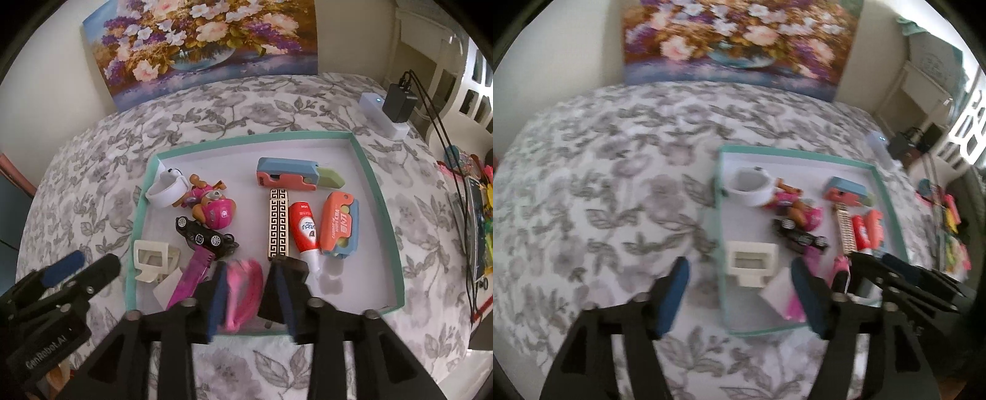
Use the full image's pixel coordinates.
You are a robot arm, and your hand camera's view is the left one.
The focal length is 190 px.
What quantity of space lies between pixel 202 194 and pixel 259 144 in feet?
0.353

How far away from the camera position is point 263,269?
19.2cm

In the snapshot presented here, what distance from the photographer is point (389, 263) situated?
0.164 meters

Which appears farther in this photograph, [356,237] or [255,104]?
[255,104]

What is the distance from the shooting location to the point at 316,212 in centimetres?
20.9

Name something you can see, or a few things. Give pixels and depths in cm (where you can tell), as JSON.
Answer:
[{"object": "white ring", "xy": [168, 191]}, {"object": "patterned lighter", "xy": [279, 225], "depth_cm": 19.3}, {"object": "black toy car", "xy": [205, 237], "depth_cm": 18.1}, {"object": "purple lighter", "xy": [192, 277]}, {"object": "blurred pink gadget", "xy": [241, 292]}, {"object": "teal-rimmed tray", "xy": [385, 216], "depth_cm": 17.4}]

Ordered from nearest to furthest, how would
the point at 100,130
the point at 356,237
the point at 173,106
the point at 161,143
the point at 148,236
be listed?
the point at 356,237 → the point at 148,236 → the point at 161,143 → the point at 173,106 → the point at 100,130

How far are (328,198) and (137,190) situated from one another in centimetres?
28.1

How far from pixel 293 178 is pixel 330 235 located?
2.93 inches

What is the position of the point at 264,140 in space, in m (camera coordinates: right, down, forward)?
(0.020, -0.104, 0.244)

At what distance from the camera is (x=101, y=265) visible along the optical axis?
0.323 feet

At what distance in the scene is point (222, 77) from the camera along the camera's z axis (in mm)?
384

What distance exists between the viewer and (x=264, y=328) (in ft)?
0.548

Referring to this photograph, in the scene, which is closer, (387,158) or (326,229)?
(326,229)

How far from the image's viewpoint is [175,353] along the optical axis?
48 millimetres

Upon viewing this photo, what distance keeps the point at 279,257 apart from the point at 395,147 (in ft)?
0.943

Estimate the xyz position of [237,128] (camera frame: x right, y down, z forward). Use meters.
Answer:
(-0.020, -0.149, 0.291)

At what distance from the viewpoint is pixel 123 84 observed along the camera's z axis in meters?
0.356
